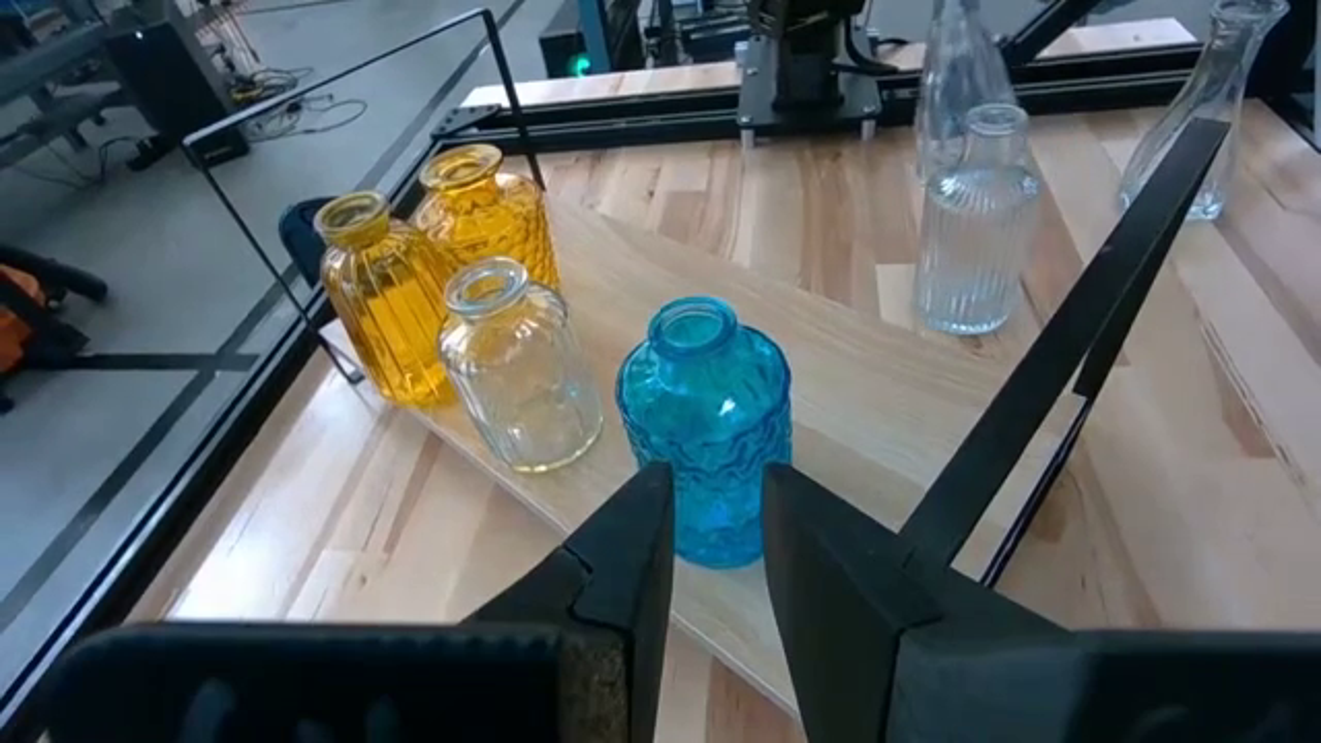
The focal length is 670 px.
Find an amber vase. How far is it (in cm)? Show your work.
Location: (382, 267)
Opposite edges: (345, 197), (446, 398)
Apparent span = sqrt((446 - 345)^2 + (398 - 197)^2) = 225 px
True span ≈ 11.6 cm
Distance from the camera = focal length * true span / apparent span = 670 * 11.6 / 225 = 34.5 cm
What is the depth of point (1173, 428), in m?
0.341
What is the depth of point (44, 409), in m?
1.909
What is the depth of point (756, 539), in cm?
26.9
